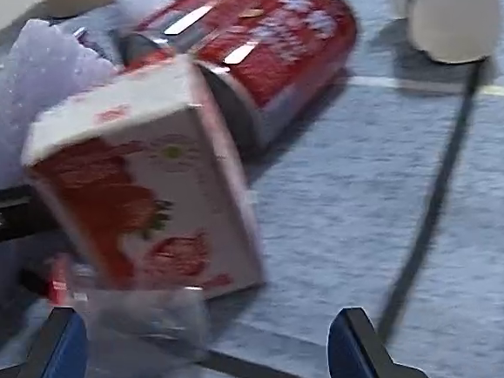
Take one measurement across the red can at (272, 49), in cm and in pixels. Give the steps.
Real span ≈ 4.4 cm
Opposite edges: (248, 17), (311, 100)
Span in the image = sqrt((311 - 248)^2 + (100 - 17)^2) = 104 px
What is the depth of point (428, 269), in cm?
15.9
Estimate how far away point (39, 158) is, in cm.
14.0
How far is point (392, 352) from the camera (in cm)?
14.1
